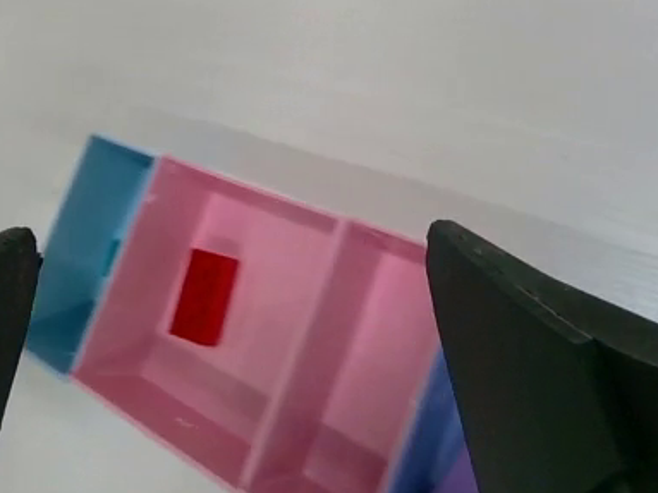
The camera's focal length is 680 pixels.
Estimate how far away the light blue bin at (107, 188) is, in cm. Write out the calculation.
True span ≈ 17.0 cm
Edges: (39, 358), (124, 144)
Apparent span = √((124 − 39)² + (358 − 144)²) = 230 px
Depth = focal length × true span / apparent span = 680 × 17.0 / 230 = 50.3 cm
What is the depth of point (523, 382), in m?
0.095
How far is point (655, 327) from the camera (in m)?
0.087
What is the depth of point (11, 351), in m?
0.132
